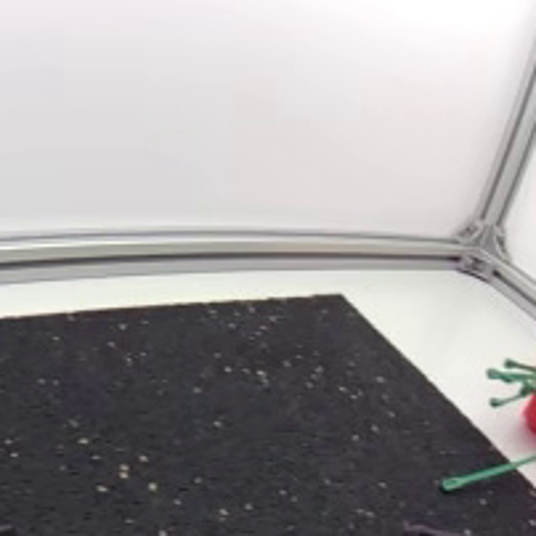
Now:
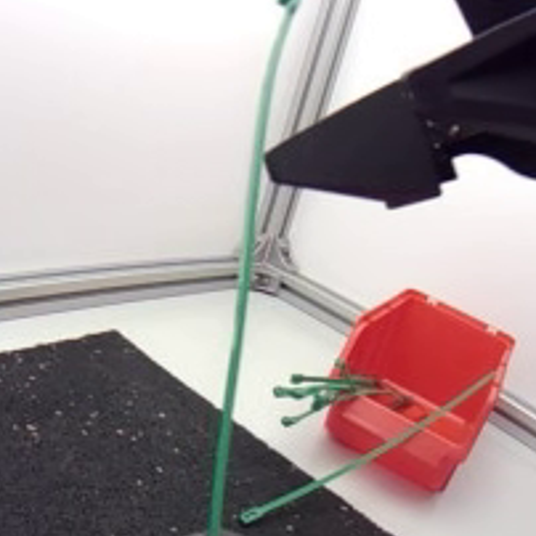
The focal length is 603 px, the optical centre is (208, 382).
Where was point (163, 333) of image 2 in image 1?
[383, 302]
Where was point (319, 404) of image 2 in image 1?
[525, 391]
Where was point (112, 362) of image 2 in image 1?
[337, 323]
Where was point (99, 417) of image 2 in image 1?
[323, 373]
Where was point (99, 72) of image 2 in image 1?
[341, 48]
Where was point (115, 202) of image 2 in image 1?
[347, 173]
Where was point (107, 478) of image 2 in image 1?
[327, 430]
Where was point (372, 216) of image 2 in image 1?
out of view
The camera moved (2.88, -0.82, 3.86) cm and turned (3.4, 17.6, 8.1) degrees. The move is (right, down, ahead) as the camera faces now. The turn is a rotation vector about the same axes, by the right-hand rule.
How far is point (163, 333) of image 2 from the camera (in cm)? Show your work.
Match in image 1: (383, 302)
Lens distortion: too large to triangulate
Depth by eye ~ 69.9 cm
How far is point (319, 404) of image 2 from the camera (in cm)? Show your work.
Match in image 1: (525, 391)
Lens distortion: too large to triangulate
Depth by eye ~ 47.0 cm
